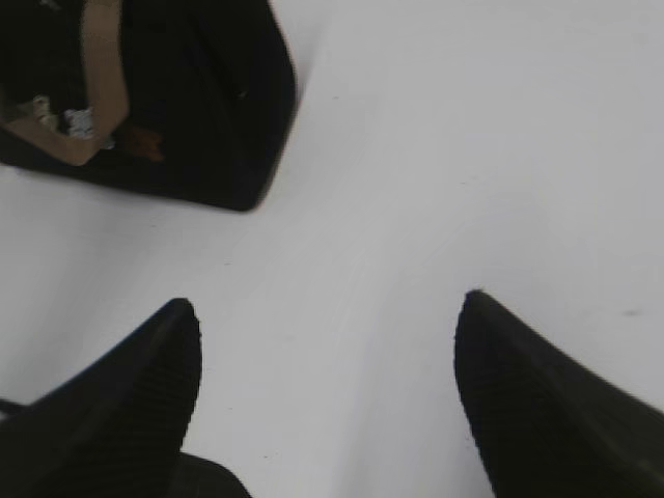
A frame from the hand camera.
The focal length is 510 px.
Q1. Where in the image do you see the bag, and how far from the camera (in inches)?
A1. <209, 113>, 14in

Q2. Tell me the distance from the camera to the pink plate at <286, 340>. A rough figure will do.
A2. no pink plate in view

